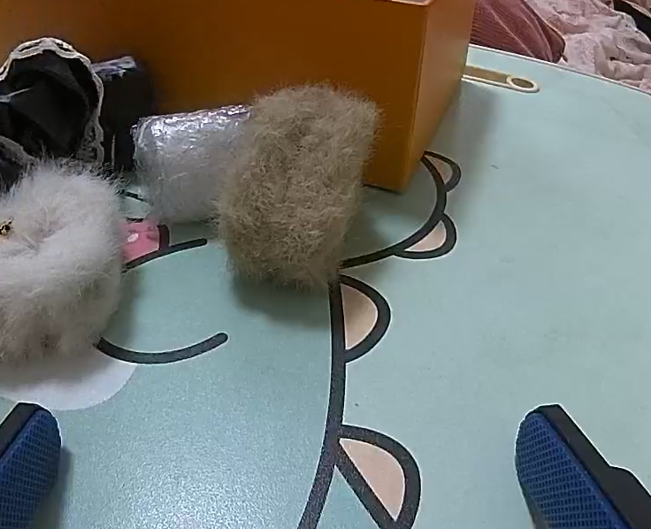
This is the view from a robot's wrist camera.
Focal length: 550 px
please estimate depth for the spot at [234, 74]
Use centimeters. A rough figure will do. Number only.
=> 18
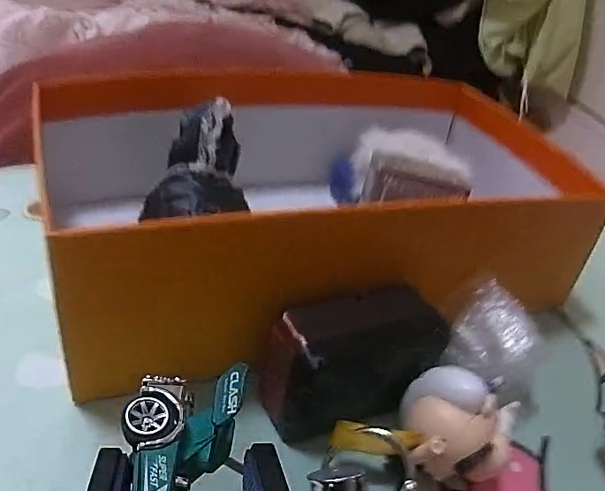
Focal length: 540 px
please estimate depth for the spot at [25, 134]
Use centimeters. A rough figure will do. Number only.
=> 29
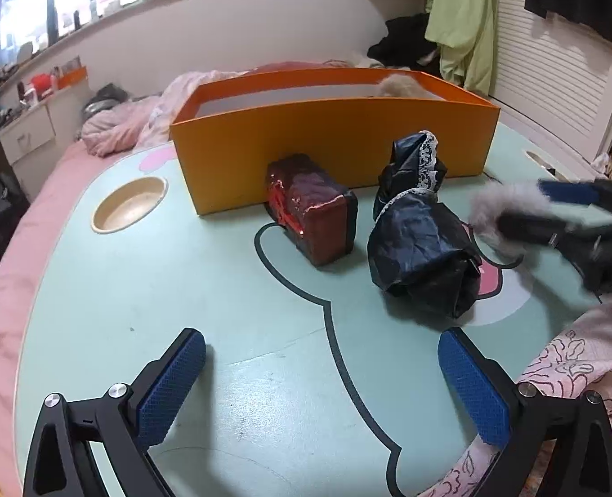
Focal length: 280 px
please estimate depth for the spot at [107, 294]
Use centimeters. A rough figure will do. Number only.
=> 15
